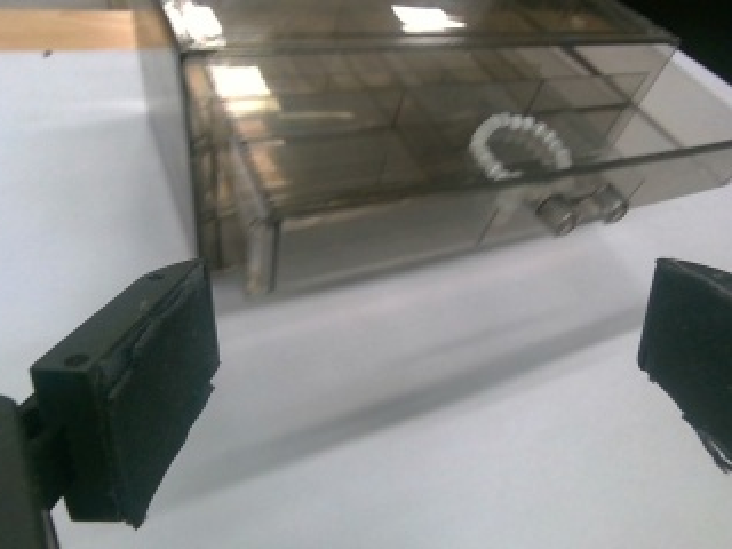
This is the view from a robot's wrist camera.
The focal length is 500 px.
What depth would a depth sensor at the camera report for the point at (454, 419), in millimeters? Leave out the unit.
Answer:
203
Hey, which is nearer the camera, the small double knob at (579, 209) or the point at (431, 303)?
Answer:
small double knob at (579, 209)
what is distance of the point at (460, 394) to the camera
Answer in millimeters. Leave out the unit.
Answer:
212
Compare the point at (229, 396) with the point at (689, 367): which one is closer to the camera?
Answer:
point at (689, 367)
Camera-to-point at (703, 524) range, in millimeters? Leave out the unit.
Answer:
193
Say how far the point at (412, 529) is from the small double knob at (579, 209). Answer in millimeters. Leave out the unit.
Answer:
125
How far from the camera would you say the point at (412, 529) is, in millimeters? Leave out the unit.
Answer:
174
Measure how far the point at (454, 419) and the point at (689, 367) are from each other. Answer in millimeters. Leave out the unit.
Answer:
127
